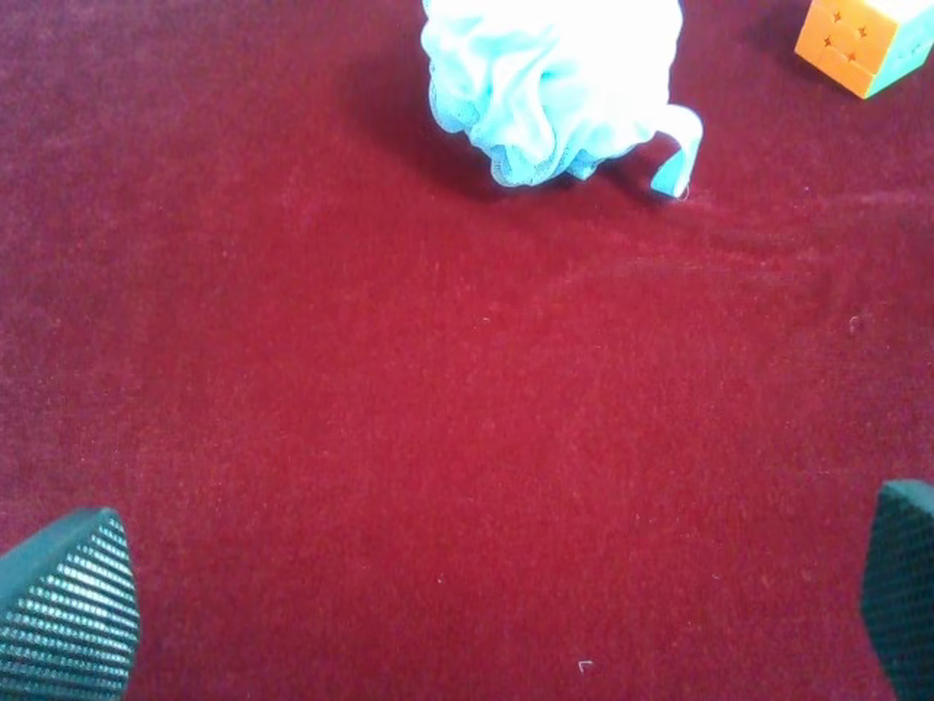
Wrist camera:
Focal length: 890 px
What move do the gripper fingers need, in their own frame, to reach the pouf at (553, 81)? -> The move is 4.2 cm to the right, 1.9 cm up and 36.5 cm forward.
